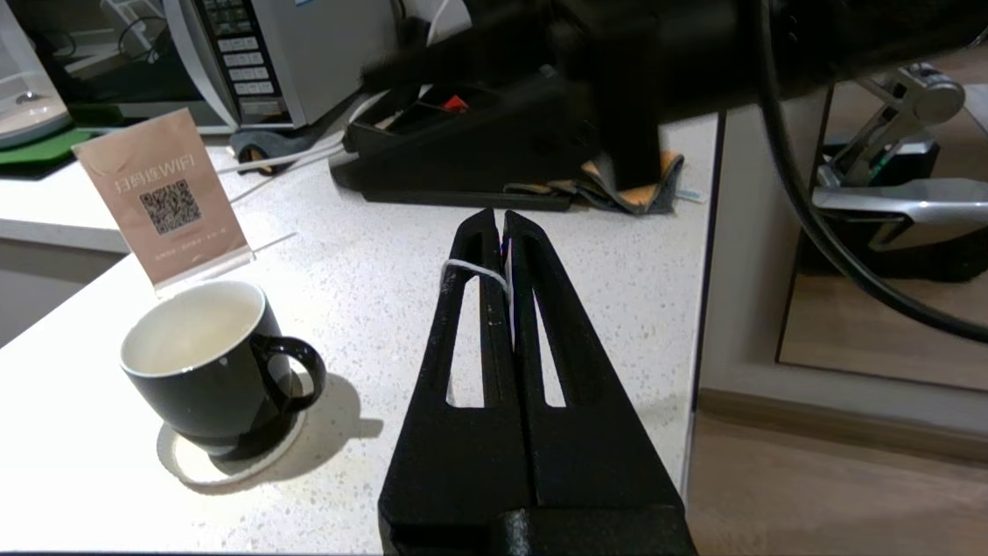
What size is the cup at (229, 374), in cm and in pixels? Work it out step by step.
Physical size ≈ 11.8 cm
Edge pixels: (163, 301), (282, 433)
Apparent size = √((282 - 163)² + (433 - 301)²) = 178 px
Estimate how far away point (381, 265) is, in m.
0.54
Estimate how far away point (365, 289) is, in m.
0.52
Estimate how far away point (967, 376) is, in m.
1.14
